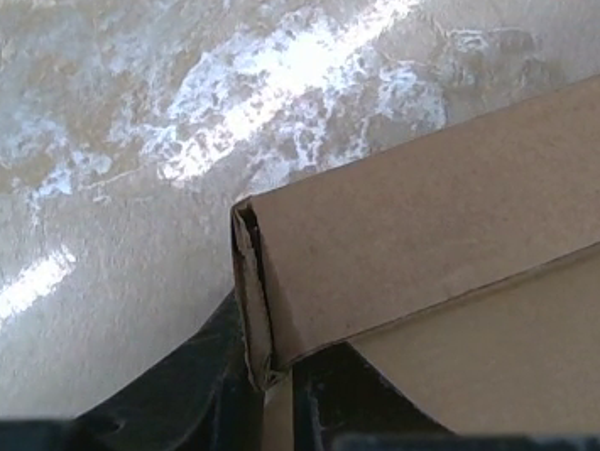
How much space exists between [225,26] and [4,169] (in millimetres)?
67

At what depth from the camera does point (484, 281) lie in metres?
0.09

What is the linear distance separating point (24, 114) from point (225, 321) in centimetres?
8.7

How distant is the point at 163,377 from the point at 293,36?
0.11 meters

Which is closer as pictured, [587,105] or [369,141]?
[587,105]

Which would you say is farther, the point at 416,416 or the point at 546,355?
the point at 546,355

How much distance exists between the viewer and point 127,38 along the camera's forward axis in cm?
16.8

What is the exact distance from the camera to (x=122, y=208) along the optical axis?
0.17 metres

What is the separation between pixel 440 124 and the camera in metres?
0.18

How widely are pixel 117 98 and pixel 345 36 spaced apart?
0.06 m

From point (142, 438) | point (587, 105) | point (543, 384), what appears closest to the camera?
point (142, 438)

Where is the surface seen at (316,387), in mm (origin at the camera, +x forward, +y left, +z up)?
(87, -2, -21)

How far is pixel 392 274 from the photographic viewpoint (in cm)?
8.8

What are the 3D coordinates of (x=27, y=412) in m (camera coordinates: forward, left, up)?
(0.166, 0.067, -0.046)

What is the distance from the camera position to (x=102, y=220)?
0.549 feet

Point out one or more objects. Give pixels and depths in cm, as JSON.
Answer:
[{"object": "paper box", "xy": [526, 190], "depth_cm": 8.9}]

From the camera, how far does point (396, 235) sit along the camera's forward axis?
0.09 metres

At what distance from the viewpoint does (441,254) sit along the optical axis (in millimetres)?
88
